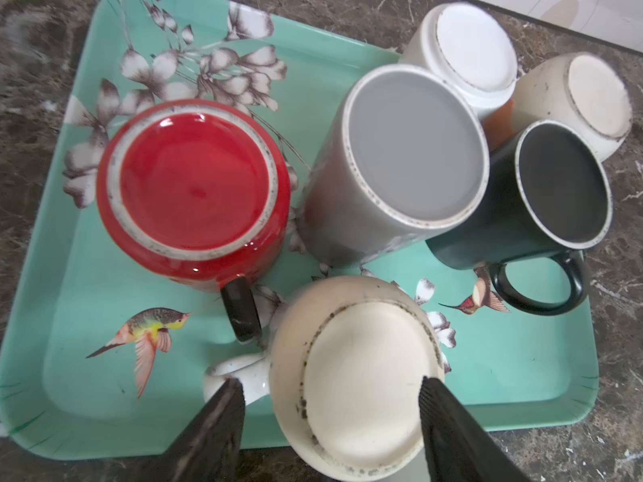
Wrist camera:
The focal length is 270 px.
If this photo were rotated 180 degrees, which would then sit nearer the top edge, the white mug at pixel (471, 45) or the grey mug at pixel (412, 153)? The grey mug.
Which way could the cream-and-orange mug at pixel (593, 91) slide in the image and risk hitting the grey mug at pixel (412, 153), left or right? Left.
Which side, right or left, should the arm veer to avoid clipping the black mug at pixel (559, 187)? Left.
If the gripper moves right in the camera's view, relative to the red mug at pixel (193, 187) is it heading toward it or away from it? Away from it.
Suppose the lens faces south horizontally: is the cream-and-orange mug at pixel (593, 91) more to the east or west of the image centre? West.
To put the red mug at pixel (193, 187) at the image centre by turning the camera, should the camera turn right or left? Left.
